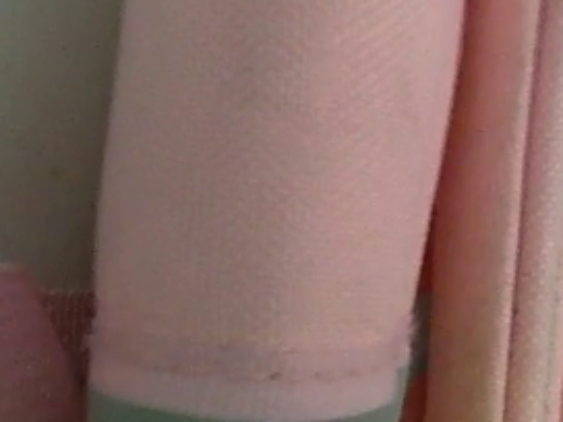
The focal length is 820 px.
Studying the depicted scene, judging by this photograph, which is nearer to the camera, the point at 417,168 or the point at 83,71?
the point at 417,168

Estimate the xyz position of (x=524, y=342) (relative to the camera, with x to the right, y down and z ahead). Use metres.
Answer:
(0.028, 0.015, 0.095)

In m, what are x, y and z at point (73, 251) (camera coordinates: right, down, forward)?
(-0.024, 0.005, 0.094)

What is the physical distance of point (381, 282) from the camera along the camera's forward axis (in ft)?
0.212

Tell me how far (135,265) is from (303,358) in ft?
0.047

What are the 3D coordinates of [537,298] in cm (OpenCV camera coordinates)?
(2.9, 1.0, 9.4)

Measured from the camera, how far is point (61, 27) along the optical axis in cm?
9.0

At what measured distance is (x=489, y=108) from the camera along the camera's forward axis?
0.300 feet

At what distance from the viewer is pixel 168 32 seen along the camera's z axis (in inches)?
2.38

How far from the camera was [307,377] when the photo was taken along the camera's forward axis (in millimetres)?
61

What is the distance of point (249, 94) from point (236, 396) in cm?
2.2

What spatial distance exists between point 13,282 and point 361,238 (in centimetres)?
3.5

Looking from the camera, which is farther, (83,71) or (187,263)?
(83,71)

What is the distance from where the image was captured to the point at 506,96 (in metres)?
0.091

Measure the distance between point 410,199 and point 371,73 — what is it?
1.1 centimetres

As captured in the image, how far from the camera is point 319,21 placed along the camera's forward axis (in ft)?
0.193

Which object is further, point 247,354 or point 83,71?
point 83,71

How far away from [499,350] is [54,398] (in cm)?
4.9

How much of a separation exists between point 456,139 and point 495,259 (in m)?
0.014

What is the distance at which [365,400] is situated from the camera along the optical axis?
6.4cm

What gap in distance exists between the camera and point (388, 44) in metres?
0.062
